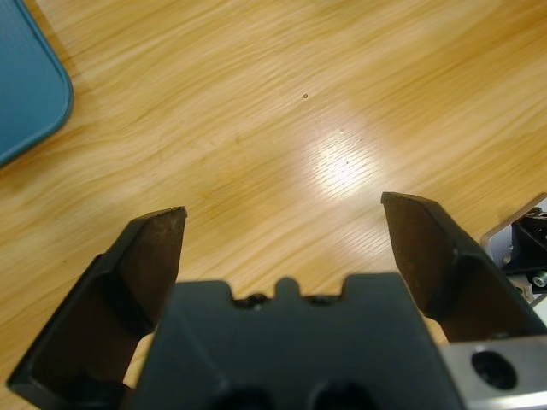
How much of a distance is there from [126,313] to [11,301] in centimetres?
22.1

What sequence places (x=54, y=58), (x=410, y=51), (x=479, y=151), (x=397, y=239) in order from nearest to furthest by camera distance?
(x=397, y=239) < (x=54, y=58) < (x=410, y=51) < (x=479, y=151)

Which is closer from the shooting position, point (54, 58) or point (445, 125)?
point (54, 58)

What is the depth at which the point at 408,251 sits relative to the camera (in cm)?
9.8

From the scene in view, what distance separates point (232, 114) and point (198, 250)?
12.2 cm

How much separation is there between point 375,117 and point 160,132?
0.626 ft

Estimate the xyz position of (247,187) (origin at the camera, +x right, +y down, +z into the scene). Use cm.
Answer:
(-2.8, -3.0, 22.6)

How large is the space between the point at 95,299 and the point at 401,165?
259 millimetres

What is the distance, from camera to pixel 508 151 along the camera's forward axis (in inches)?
10.56

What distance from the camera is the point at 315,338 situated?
0.045 meters

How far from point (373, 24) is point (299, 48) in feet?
0.238

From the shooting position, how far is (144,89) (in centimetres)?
19.9

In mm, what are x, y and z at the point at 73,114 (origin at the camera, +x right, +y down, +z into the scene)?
(-159, -82, 193)

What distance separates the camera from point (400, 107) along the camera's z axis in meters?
0.239

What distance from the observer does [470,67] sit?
245 millimetres

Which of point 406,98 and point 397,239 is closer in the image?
point 397,239

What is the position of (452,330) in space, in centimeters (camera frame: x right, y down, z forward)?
(5.5, 3.4, 8.0)

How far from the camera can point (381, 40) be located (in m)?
0.226

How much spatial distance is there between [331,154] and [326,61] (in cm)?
7.8

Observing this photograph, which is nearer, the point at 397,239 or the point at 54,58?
the point at 397,239

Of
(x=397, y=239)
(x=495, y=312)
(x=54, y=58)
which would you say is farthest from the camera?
(x=54, y=58)

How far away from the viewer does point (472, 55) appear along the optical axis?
24.4 centimetres

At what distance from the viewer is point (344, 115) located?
0.231 meters
